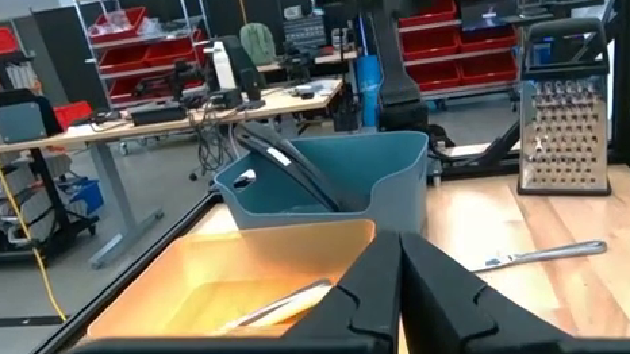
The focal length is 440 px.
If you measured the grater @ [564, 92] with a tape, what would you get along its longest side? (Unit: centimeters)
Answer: 25.3 centimeters
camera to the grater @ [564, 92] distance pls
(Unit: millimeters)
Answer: 634 millimeters
